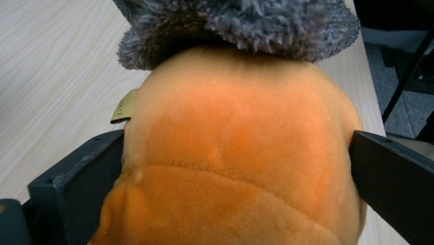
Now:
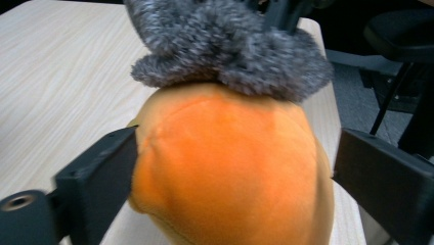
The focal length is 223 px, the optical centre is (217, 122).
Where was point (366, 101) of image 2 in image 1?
[387, 81]
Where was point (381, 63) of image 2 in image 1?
[407, 40]
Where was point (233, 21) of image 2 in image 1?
moved
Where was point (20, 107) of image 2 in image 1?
[26, 69]
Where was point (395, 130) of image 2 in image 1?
[416, 112]
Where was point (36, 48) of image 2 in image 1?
[41, 10]
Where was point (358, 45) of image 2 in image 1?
[383, 19]
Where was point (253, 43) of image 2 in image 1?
moved
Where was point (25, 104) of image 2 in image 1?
[30, 66]
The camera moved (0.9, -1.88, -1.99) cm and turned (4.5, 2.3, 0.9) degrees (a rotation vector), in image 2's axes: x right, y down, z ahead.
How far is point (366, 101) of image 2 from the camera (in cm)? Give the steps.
Match in image 1: (387, 81)
Lens distortion: small
Without the rotation = (387, 81) rotated by (-4.5, -2.3, -0.9) degrees = (371, 97)
Disparity in x = 371 - 366 = 5 px, too small to triangulate
Depth by eye ≈ 119.4 cm
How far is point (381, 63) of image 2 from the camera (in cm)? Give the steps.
Match in image 1: (407, 40)
Lens distortion: small
Without the rotation = (407, 40) rotated by (-4.5, -2.3, -0.9) degrees = (387, 59)
Disparity in x = 387 - 381 = 6 px, too small to triangulate
Depth by eye ≈ 127.6 cm
